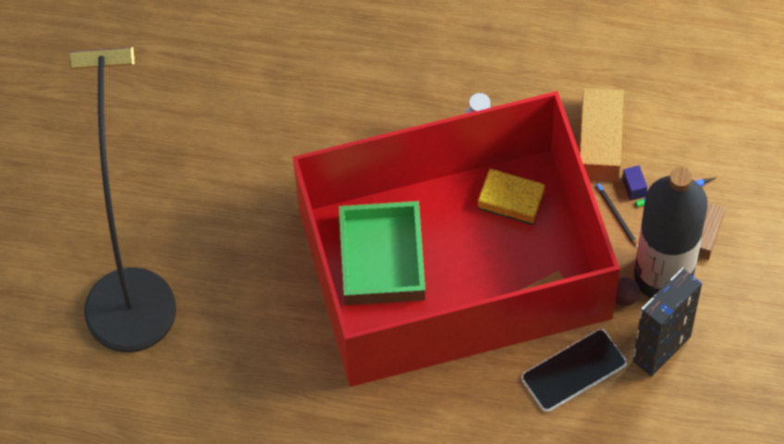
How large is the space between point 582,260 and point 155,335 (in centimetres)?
64.1

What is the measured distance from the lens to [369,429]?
3524mm

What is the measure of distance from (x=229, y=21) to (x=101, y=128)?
1.683 feet

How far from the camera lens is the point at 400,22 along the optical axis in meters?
3.832

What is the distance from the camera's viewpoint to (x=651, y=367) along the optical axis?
3.525 metres

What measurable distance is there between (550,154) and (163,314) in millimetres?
636

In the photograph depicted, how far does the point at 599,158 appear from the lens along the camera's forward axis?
3655 mm

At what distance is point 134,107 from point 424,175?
1.534ft

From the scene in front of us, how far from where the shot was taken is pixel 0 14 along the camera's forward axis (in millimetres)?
3856

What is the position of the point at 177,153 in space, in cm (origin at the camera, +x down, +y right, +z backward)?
(-10.5, -32.7, -373.6)

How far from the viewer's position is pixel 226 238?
366.8 cm

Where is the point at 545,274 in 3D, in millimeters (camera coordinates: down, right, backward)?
(77, 228, -3626)

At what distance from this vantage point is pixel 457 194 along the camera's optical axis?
369.0cm

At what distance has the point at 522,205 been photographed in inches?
143.48
